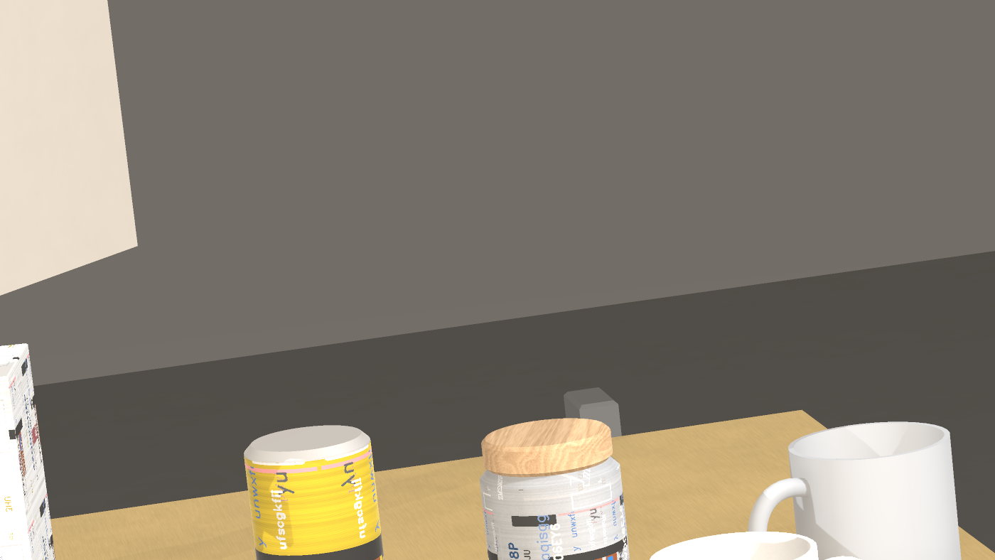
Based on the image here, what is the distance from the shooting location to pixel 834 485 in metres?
2.300

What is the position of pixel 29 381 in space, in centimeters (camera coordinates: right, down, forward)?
(-24.7, 5.4, 235.0)

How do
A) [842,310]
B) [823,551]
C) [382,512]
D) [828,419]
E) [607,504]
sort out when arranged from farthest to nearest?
[842,310] → [828,419] → [382,512] → [823,551] → [607,504]

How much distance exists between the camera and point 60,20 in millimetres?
7583

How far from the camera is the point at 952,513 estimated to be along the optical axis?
2323mm

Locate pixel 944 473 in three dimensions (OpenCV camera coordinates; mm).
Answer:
(232, 100, 2314)

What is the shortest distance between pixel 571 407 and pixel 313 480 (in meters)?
2.439

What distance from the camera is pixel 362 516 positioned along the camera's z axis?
2302mm

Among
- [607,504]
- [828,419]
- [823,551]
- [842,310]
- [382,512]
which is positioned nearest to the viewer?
[607,504]

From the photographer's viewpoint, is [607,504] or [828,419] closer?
[607,504]

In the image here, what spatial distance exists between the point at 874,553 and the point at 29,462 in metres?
0.441

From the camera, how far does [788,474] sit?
2655mm

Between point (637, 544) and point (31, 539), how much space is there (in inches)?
15.44

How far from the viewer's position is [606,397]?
15.417 feet

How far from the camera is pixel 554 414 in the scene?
6.028m

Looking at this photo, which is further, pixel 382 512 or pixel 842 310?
pixel 842 310

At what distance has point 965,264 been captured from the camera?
6782mm

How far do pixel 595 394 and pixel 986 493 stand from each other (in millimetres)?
782

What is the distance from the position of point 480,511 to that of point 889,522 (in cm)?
40.8

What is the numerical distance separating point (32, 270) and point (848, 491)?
208.74 inches

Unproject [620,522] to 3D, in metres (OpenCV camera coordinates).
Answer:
(0.060, 0.119, 2.179)

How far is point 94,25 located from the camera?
25.165 feet

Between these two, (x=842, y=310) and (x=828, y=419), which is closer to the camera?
(x=828, y=419)
